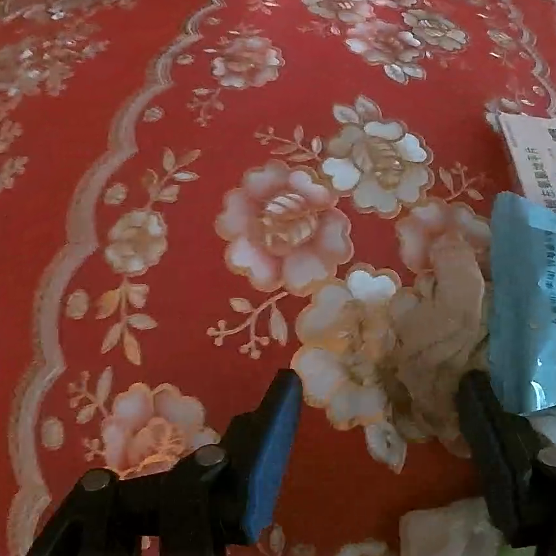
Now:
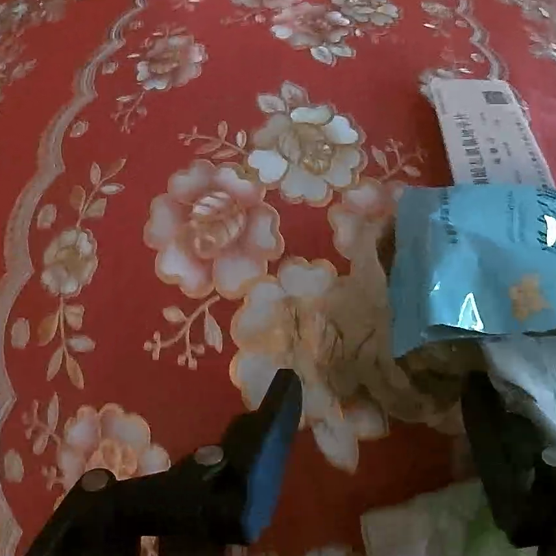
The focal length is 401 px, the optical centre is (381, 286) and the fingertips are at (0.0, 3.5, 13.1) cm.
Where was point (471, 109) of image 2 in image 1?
[539, 144]
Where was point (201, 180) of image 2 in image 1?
[276, 179]
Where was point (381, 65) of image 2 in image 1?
[449, 89]
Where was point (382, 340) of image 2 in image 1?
[439, 351]
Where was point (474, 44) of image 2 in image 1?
[536, 77]
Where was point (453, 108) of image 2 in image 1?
[523, 142]
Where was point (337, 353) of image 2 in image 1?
[394, 359]
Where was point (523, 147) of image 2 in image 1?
out of view
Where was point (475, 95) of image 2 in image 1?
[542, 132]
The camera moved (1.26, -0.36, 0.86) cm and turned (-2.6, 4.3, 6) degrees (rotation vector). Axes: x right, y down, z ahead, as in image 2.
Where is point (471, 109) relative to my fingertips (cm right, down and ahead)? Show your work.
In image 1: (539, 144)
Lens distortion: too large to triangulate
Depth by eye ≈ 18.8 cm
Right of the camera ≈ 4.6 cm
Down from the camera ≈ -9.1 cm
From the fingertips = (right, down, depth) − fingertips = (4.6, -9.1, 18.8) − (0.0, 3.5, 13.1) = (4.6, -12.6, 5.7) cm
If I closed now, would that point be between the fingertips? no
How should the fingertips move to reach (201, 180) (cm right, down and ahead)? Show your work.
In image 1: (276, 179)
Lens distortion: too large to triangulate
Depth by eye ≈ 15.5 cm
Right of the camera ≈ -7.7 cm
Down from the camera ≈ -4.5 cm
From the fingertips = (right, down, depth) − fingertips = (-7.7, -4.5, 15.5) − (0.0, 3.5, 13.1) = (-7.7, -8.0, 2.4) cm
If I closed now, would that point be between the fingertips? no
